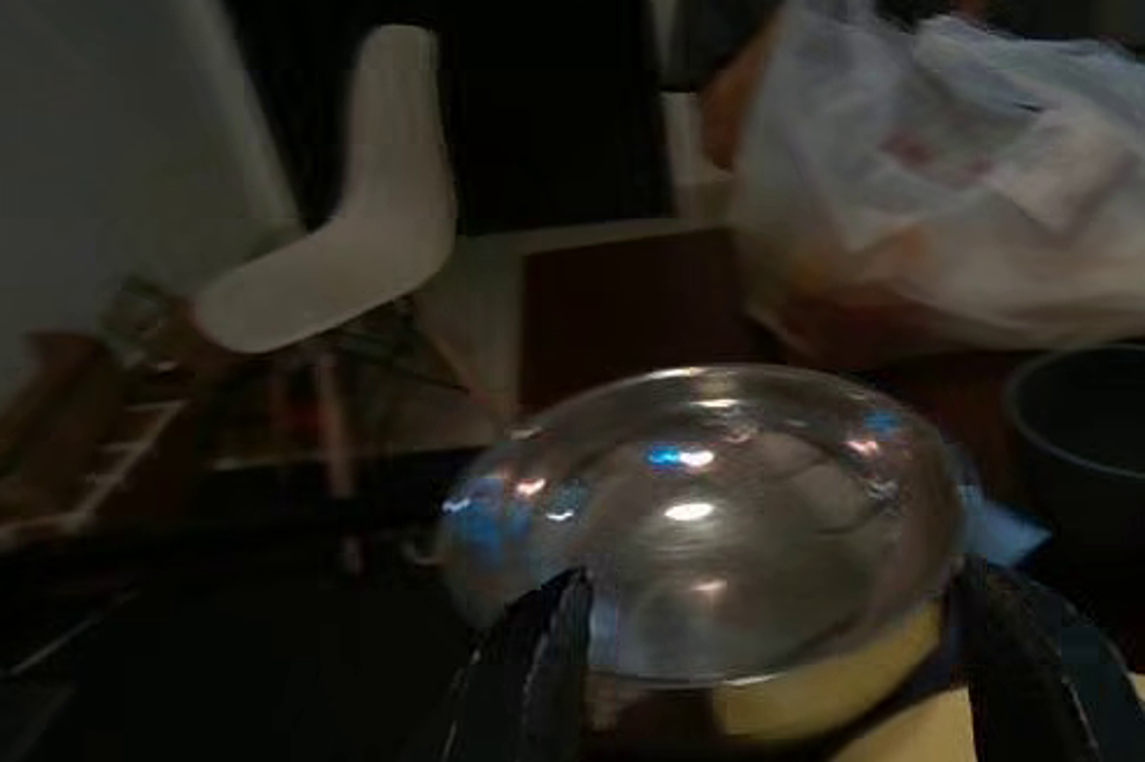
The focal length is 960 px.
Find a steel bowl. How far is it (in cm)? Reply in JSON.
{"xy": [760, 519], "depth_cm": 33.3}
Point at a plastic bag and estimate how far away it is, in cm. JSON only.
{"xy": [955, 182], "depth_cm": 49.1}
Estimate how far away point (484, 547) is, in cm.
30.4
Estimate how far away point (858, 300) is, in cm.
46.8
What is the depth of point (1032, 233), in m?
0.472
